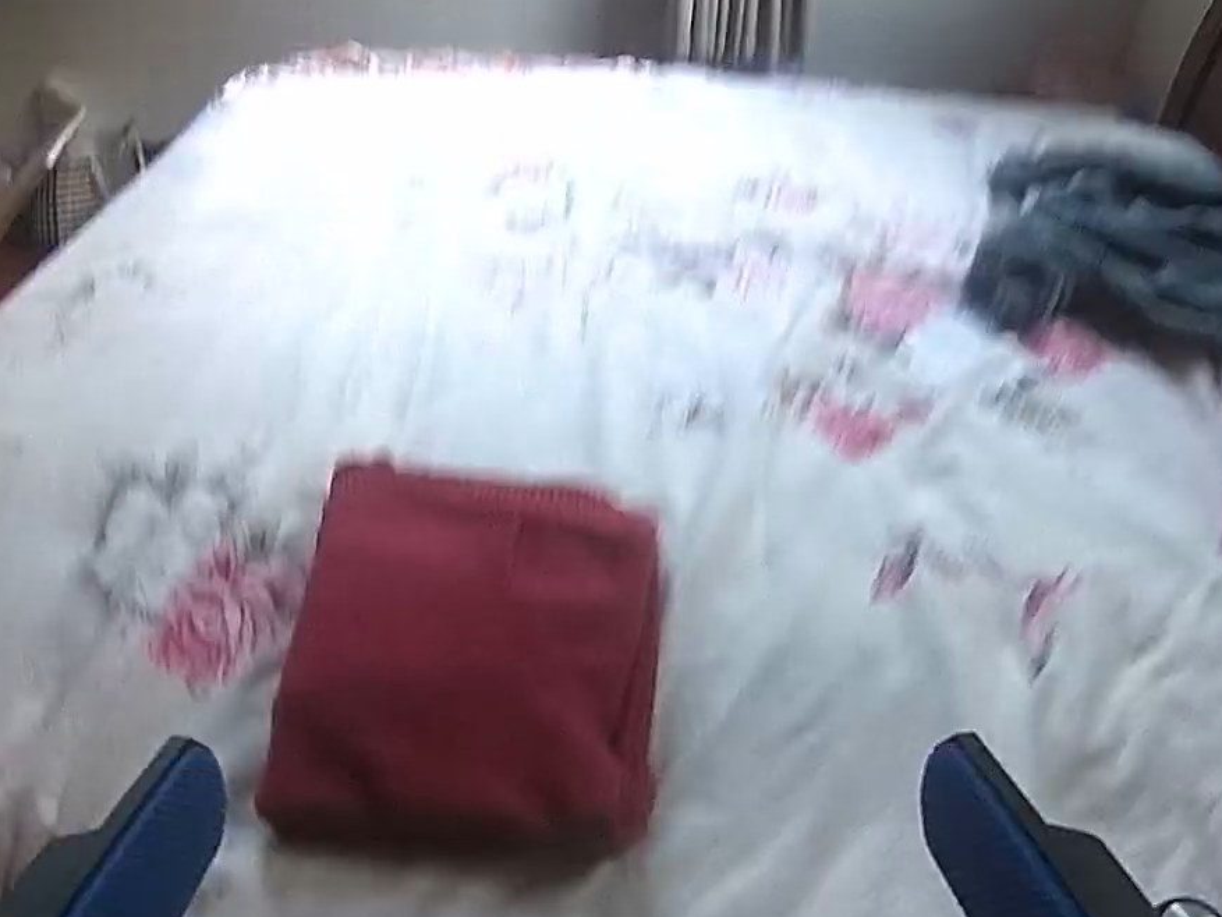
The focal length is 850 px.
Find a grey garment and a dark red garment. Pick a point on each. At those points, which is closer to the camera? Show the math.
Grey garment: pixel (1109, 241), depth: about 88.8 cm
Dark red garment: pixel (467, 689), depth: about 51.2 cm
Compare the depths: 51.2 < 88.8
Closer to the camera: dark red garment
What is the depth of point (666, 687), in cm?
55.7
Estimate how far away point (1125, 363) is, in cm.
83.8
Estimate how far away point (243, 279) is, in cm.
95.9
